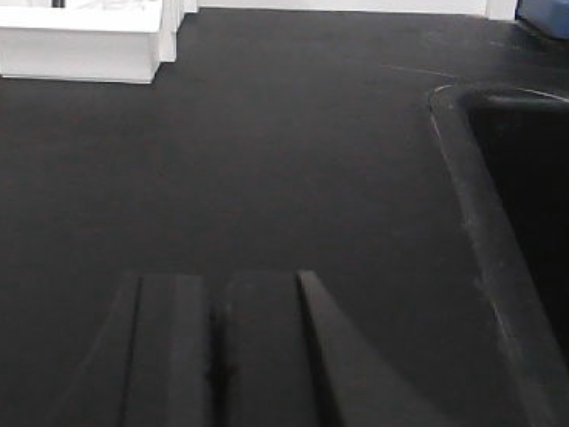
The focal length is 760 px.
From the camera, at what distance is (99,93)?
0.60 metres

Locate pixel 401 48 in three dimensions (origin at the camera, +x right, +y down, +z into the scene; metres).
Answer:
(0.108, -0.152, 0.705)

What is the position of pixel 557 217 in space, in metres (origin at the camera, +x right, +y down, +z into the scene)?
(0.222, 0.001, 0.657)

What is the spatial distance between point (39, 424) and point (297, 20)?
0.54 meters

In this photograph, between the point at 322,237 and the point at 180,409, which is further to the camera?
the point at 322,237

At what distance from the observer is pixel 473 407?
0.35 meters

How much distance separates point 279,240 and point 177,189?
0.08 metres

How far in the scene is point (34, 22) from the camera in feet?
1.87

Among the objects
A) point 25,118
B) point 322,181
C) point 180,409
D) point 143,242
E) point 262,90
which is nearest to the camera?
point 180,409

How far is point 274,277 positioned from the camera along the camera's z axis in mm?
115

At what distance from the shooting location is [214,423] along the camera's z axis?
85 millimetres

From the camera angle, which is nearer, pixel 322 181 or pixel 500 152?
pixel 322 181

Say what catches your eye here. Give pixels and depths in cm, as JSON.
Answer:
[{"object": "sunken black sink", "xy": [497, 228], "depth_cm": 46.5}]

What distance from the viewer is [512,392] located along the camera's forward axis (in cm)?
35.7

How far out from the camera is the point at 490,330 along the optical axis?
39.0 centimetres

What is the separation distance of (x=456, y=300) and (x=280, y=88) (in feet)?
0.90

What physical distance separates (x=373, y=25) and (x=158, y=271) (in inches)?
17.12

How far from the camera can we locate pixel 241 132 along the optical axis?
21.78 inches
